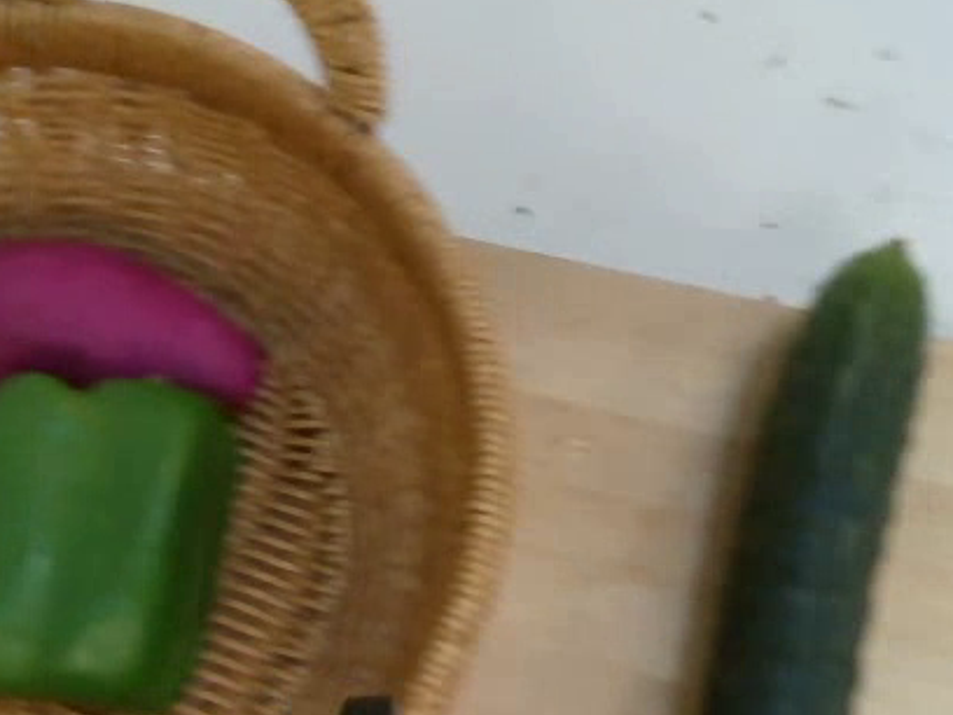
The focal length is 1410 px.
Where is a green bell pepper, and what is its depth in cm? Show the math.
Pixel: (85, 501)
Edges: (63, 698), (98, 387)
Size in pixels = √((98 − 63)² + (698 − 387)²) = 313 px
Physical size ≈ 7.6 cm
Distance = focal length × physical size / size in pixels = 1410 × 7.6 / 313 = 34.2 cm
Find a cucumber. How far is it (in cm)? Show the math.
Pixel: (811, 524)
Edges: (727, 585), (864, 614)
Size in pixels = √((864 − 727)² + (614 − 585)²) = 140 px
Physical size ≈ 3.6 cm
Distance = focal length × physical size / size in pixels = 1410 × 3.6 / 140 = 36.3 cm
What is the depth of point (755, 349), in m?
0.416
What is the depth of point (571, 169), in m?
0.446
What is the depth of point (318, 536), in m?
0.400
